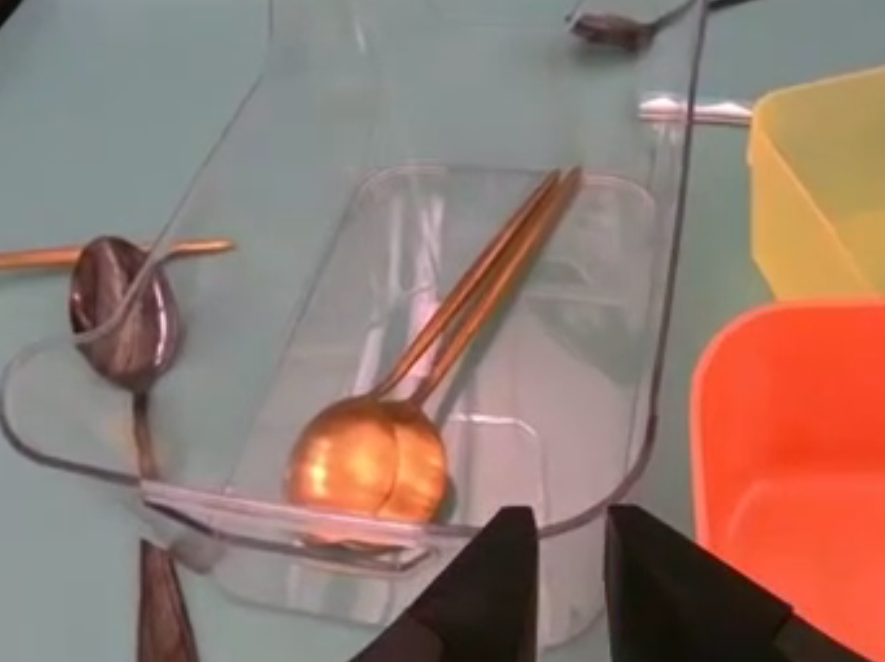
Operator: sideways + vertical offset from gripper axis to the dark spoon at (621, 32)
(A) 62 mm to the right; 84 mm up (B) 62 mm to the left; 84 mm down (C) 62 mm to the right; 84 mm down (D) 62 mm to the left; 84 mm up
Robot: A
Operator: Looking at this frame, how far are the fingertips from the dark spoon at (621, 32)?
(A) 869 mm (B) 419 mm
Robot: B
